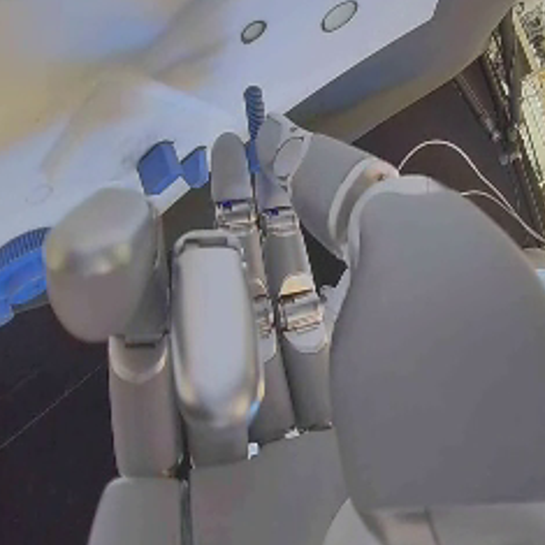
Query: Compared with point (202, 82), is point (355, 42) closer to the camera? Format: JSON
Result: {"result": false}
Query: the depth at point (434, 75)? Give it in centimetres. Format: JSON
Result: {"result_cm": 42.5}
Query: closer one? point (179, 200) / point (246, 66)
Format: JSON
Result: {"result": "point (246, 66)"}
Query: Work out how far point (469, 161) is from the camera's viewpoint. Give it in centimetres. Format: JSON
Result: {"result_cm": 56.6}
